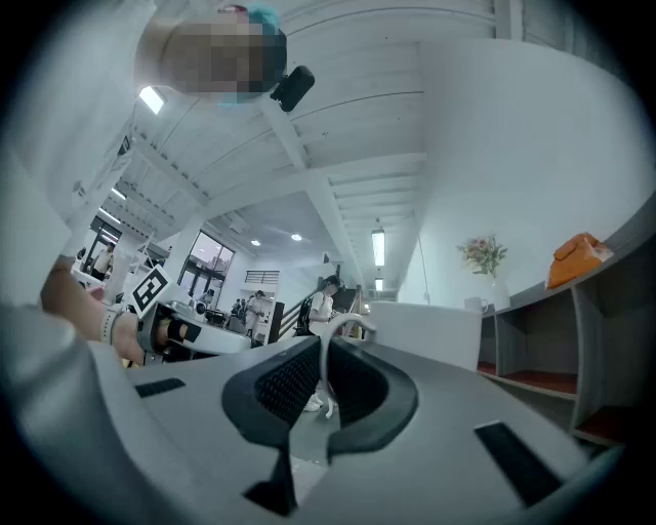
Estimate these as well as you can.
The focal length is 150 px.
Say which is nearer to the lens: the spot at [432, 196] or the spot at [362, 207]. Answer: The spot at [432, 196].
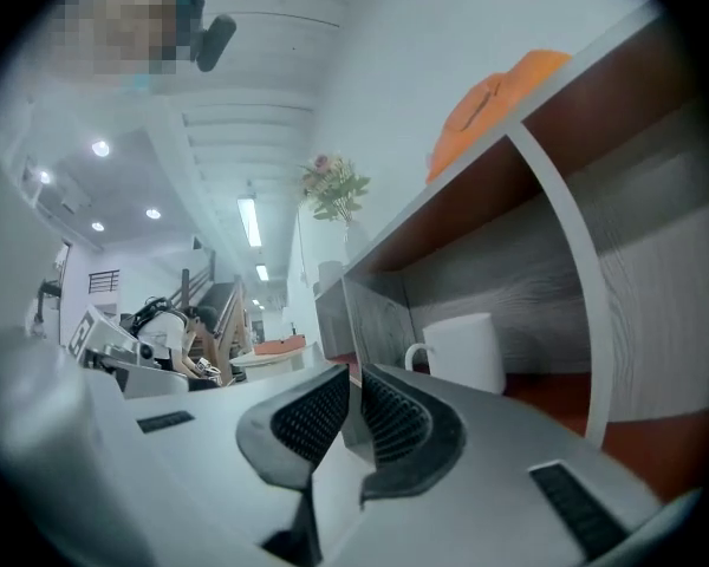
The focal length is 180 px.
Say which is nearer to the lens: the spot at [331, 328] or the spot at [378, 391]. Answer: The spot at [378, 391].
